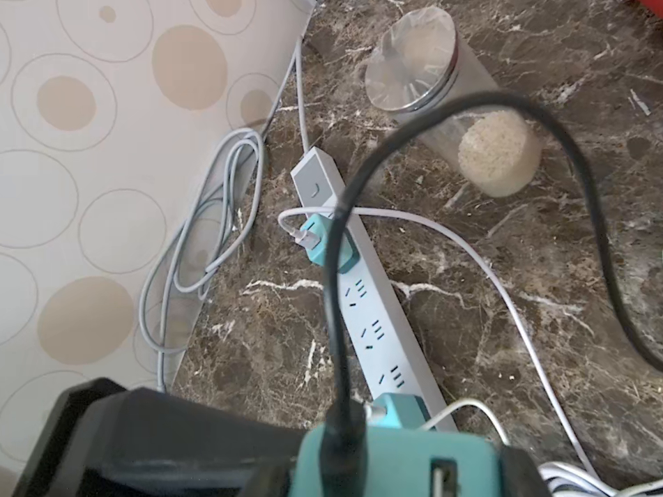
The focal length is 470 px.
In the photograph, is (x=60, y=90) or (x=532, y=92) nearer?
(x=532, y=92)

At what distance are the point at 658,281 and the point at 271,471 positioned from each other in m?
0.30

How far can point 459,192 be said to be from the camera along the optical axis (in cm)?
41.5

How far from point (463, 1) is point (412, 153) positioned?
168mm

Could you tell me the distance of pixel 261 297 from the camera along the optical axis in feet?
1.88

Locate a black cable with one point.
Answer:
[334, 319]

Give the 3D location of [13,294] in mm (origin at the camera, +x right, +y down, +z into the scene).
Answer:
(-353, 45, 591)

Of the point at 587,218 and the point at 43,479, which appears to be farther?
the point at 587,218

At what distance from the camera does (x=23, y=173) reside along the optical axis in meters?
0.57

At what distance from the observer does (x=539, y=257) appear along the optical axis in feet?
1.14

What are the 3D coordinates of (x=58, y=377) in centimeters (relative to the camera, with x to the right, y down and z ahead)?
(-32.7, 14.4, 63.8)

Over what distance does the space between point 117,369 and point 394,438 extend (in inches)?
26.23

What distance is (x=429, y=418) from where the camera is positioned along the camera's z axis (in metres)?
0.35

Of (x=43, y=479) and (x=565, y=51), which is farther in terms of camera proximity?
(x=565, y=51)

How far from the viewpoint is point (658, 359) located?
27.7 centimetres

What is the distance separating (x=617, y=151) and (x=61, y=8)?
599 mm

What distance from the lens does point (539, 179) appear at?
0.36 metres

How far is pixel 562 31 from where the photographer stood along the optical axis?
381mm
